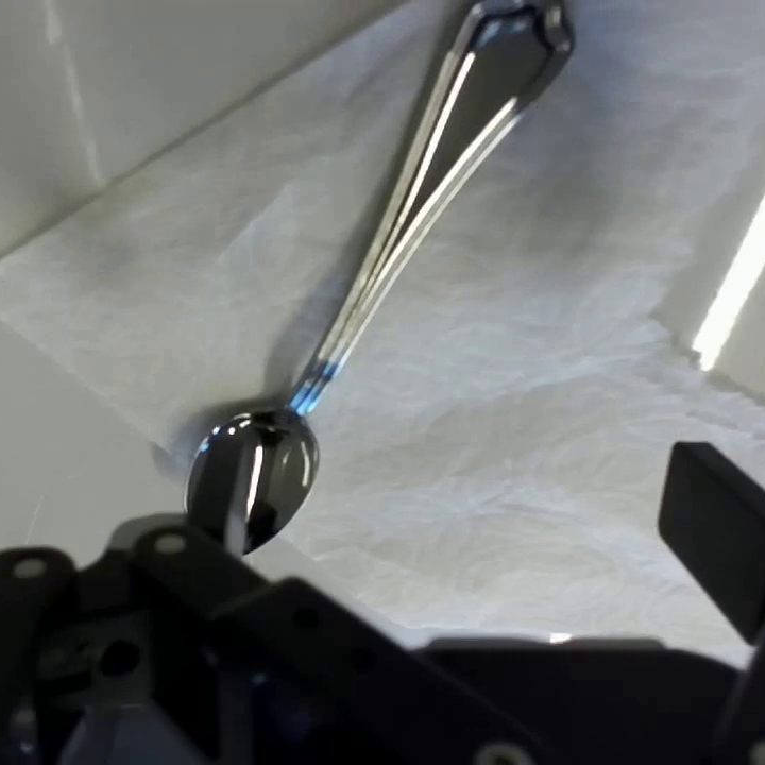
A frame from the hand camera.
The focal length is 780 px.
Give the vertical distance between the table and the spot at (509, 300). 0.0 centimeters.
